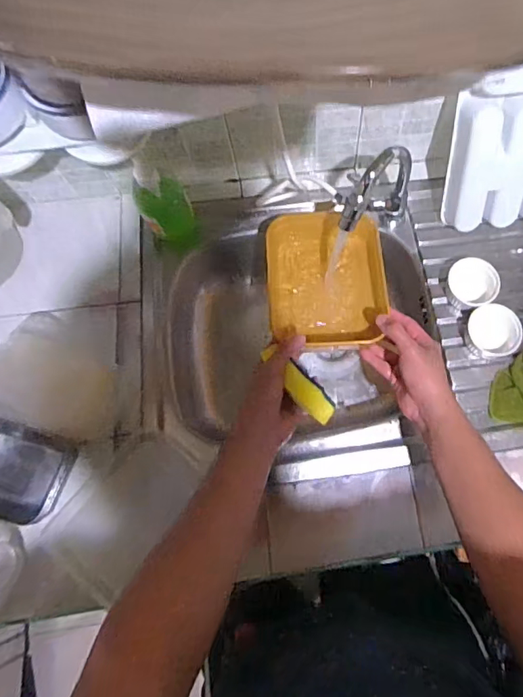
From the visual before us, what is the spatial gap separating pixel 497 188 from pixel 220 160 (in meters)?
0.431

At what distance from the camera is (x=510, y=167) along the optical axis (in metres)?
0.656

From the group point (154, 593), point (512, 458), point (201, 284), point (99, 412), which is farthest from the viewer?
point (201, 284)

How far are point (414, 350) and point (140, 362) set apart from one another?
16.23 inches

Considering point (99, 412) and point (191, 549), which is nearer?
point (191, 549)

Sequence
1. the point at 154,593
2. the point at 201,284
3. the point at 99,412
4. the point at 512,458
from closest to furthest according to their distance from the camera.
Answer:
the point at 154,593 < the point at 512,458 < the point at 99,412 < the point at 201,284

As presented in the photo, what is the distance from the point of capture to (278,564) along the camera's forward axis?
2.226 ft

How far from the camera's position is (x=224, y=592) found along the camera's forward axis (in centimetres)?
51.0

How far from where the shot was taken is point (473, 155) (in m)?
0.639

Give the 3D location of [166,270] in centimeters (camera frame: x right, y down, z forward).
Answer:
(-14.7, -12.9, 80.2)

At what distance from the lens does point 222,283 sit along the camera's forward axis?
912 millimetres

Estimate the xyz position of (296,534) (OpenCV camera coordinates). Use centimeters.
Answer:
(5.0, 23.8, 68.7)

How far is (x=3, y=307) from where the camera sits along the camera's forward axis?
81.7 cm

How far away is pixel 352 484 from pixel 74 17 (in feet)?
2.135

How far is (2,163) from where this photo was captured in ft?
1.934

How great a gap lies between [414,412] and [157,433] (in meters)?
0.370

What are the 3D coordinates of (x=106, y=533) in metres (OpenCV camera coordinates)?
(-0.195, 0.233, 0.720)

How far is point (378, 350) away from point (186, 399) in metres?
0.316

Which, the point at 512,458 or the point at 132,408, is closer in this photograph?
the point at 512,458

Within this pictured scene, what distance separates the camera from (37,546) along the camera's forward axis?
2.366ft

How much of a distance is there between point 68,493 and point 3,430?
11.7cm

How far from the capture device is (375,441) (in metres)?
0.731

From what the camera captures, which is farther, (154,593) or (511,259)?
(511,259)
